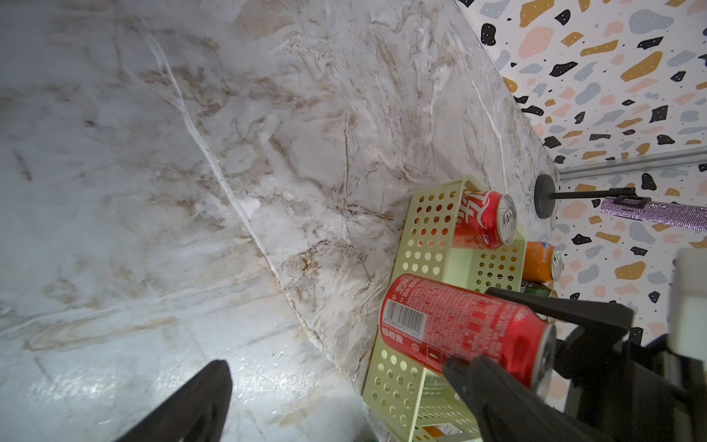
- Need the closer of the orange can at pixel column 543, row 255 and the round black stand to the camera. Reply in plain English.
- The orange can, I think.
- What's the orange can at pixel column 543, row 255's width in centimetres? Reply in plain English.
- Somewhere near 6.2 cm.
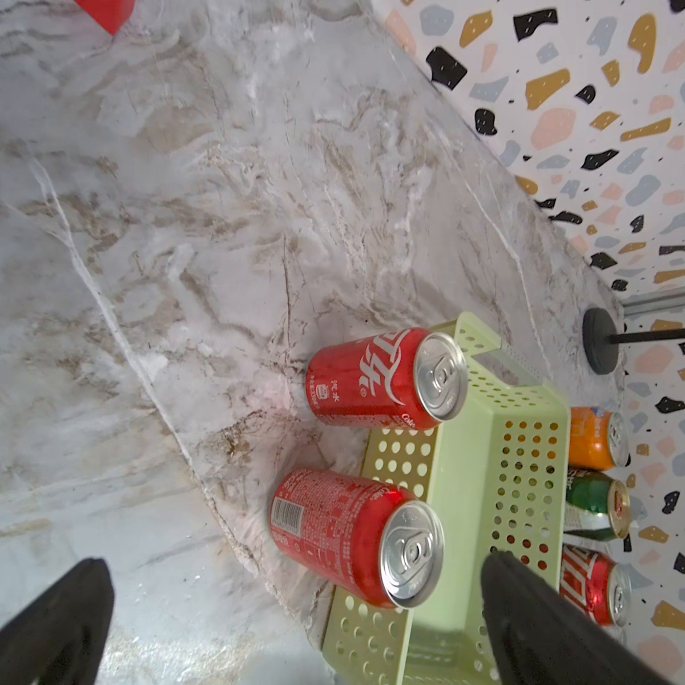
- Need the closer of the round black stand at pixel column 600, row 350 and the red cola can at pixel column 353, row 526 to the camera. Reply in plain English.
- The red cola can, I think.
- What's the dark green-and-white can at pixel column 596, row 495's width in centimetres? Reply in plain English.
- Somewhere near 6.4 cm.
